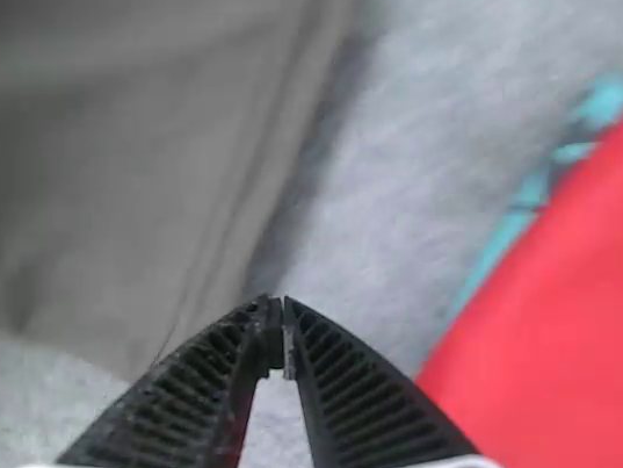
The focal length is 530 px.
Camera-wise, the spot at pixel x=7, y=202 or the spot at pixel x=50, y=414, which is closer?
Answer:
the spot at pixel x=7, y=202
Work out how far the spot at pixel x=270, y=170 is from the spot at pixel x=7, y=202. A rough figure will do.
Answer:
9 cm
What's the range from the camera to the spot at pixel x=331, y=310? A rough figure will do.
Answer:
20 cm
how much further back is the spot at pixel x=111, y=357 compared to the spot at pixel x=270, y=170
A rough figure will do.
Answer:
3 cm
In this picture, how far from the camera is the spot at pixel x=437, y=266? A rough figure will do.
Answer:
19 cm
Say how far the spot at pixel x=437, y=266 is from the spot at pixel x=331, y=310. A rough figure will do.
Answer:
4 cm
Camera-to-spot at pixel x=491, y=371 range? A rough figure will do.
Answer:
16 cm
